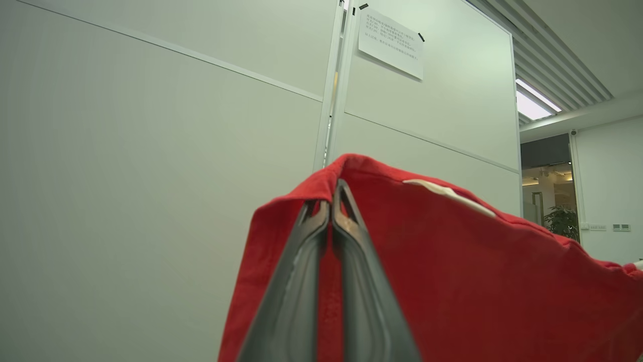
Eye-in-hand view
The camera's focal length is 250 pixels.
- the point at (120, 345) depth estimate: 44 cm
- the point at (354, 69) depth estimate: 83 cm
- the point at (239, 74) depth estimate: 63 cm
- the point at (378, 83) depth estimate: 86 cm
